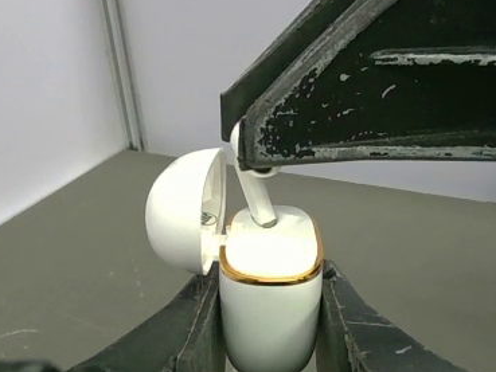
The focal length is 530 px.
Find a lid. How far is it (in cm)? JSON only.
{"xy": [184, 212], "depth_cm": 11.3}
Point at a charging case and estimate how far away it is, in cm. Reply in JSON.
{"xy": [270, 266], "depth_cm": 10.8}
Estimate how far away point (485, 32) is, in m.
0.124
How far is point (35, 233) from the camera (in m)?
0.713
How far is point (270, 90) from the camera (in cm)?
12.1
